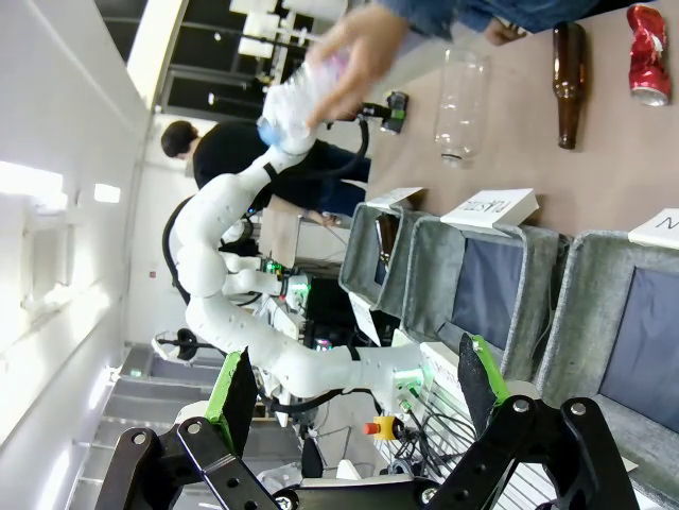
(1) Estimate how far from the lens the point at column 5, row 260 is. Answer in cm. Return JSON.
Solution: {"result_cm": 176.5}
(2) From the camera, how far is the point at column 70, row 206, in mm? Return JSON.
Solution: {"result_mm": 2795}
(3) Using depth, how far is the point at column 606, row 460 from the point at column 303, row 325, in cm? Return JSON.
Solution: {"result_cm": 203.0}
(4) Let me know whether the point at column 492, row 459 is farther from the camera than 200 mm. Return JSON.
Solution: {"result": false}
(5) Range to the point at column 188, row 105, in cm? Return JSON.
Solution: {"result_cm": 535.5}
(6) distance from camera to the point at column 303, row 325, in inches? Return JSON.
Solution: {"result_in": 81.2}
